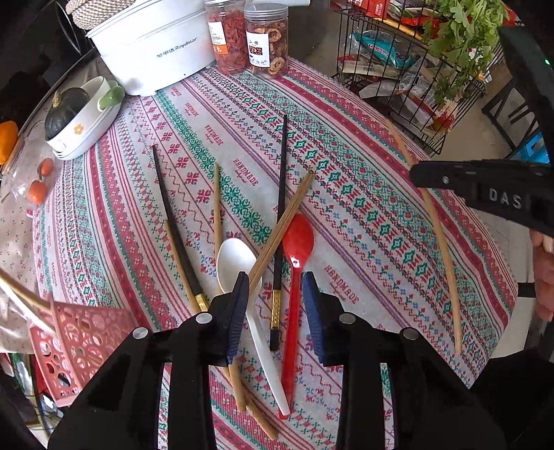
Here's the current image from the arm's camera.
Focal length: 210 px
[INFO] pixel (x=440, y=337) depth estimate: 0.139 m
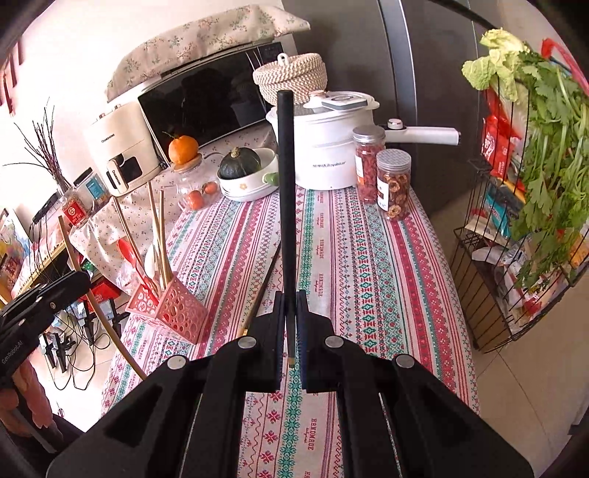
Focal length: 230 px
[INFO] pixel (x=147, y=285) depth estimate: 0.303 m
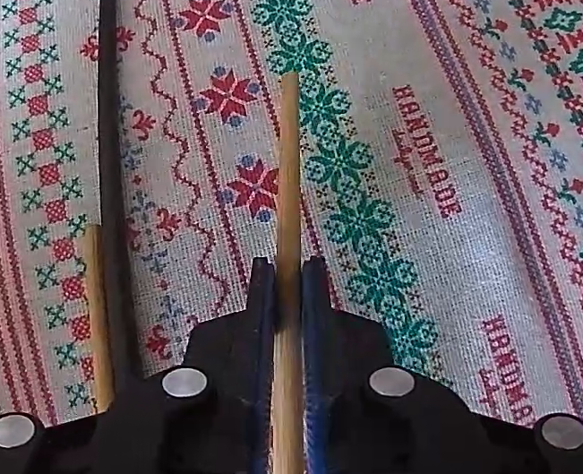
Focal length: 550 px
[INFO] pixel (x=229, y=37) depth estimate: 0.157 m
